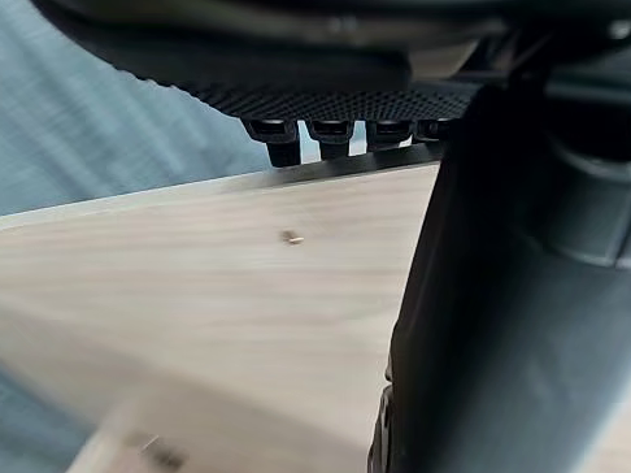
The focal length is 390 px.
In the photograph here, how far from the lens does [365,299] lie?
0.648ft

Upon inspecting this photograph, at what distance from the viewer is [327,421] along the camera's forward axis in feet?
1.062

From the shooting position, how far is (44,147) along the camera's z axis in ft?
2.250

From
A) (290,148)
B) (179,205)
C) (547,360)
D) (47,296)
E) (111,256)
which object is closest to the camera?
(547,360)

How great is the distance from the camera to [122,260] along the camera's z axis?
0.249 meters

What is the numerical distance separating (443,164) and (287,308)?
18.0 centimetres

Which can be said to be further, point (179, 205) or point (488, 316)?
point (179, 205)

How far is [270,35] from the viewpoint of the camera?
4.8 cm

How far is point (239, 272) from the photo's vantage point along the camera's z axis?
220 mm

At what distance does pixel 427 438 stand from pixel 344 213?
0.110 m

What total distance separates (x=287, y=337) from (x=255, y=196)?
0.110 m

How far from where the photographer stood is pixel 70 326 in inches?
14.07

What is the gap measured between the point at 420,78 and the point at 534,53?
0.015 metres

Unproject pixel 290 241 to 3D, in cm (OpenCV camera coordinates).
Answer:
(-1.2, 0.2, 18.8)

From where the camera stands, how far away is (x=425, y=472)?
66mm

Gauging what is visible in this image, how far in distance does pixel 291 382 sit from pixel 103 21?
274 millimetres

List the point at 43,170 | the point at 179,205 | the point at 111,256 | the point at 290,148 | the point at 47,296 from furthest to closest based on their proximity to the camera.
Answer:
the point at 43,170 > the point at 47,296 > the point at 111,256 > the point at 179,205 > the point at 290,148

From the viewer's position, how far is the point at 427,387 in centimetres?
6.3

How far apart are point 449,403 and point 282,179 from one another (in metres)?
0.126

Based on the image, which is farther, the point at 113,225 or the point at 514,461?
the point at 113,225

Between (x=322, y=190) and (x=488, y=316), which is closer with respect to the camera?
(x=488, y=316)

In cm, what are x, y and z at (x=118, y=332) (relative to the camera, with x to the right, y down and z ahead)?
(-15.9, 7.8, 33.3)

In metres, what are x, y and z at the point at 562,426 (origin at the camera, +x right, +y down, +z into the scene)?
(0.036, 0.028, 0.053)
